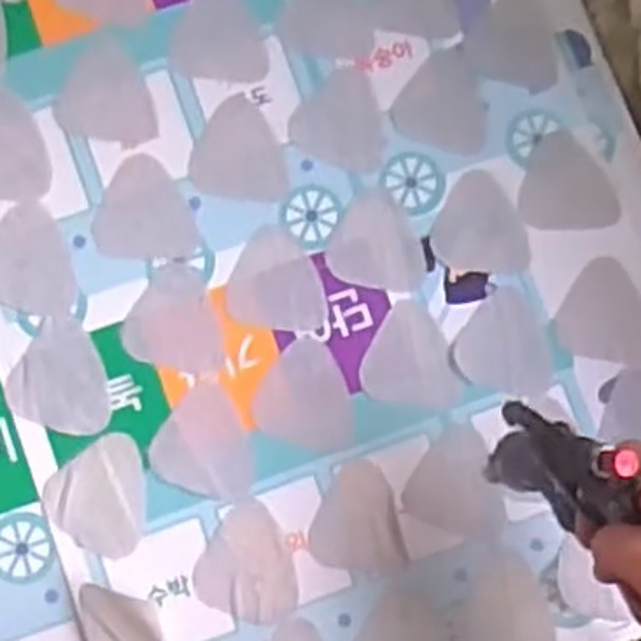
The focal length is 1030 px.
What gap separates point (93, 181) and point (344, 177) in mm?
147

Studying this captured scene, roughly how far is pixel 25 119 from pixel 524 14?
1.007 feet

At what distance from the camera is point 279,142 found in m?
0.61

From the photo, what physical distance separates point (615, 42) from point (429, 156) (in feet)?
0.45

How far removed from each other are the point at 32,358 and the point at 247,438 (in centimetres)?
13.2

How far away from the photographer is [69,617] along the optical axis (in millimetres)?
574

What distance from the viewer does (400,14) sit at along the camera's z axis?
2.052 feet

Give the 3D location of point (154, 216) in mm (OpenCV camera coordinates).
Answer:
(-97, -61, 600)

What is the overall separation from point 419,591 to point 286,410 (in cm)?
12.7

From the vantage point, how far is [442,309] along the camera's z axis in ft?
1.98

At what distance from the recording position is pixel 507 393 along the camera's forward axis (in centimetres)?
59.9

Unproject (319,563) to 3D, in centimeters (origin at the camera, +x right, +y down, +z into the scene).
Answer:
(-0.1, 13.7, 58.0)

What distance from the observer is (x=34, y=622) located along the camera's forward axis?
0.57 metres

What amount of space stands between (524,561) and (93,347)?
275mm

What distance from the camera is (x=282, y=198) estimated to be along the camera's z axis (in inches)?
23.89

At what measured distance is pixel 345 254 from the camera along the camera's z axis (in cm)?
60.6

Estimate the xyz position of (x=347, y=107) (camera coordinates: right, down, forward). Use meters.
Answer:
(0.016, -0.127, 0.618)

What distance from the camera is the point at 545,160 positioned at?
620 mm
